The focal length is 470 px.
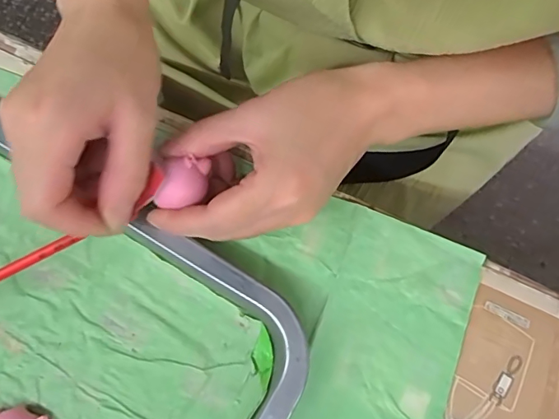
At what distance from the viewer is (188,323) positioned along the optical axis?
255 millimetres

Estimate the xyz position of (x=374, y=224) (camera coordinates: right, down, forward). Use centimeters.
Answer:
(5.3, 0.8, 26.8)

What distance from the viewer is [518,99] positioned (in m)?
0.251

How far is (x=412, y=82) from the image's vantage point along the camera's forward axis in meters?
0.237

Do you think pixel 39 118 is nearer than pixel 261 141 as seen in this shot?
Yes

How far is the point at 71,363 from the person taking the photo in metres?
0.249

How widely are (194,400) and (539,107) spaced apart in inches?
9.38

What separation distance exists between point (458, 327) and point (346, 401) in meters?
0.071

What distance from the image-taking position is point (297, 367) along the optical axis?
0.235m

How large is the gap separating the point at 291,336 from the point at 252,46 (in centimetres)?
23.5

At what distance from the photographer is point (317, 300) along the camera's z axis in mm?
259

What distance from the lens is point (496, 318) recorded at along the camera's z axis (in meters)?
0.263

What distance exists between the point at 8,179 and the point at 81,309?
89 millimetres

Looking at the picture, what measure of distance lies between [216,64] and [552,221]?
3.006 ft

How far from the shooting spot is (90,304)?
0.255 meters

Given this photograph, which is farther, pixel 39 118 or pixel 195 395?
pixel 195 395

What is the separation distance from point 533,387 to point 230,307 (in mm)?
161

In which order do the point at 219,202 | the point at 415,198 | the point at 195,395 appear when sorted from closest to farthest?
the point at 219,202, the point at 195,395, the point at 415,198

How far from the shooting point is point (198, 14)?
38.1cm

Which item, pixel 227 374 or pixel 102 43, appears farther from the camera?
pixel 227 374

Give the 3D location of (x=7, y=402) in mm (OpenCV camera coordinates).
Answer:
(-138, 98, 243)

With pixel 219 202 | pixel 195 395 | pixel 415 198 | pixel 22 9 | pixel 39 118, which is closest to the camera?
pixel 39 118

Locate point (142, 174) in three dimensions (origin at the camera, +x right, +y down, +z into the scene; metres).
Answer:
(-0.063, -0.016, 0.214)
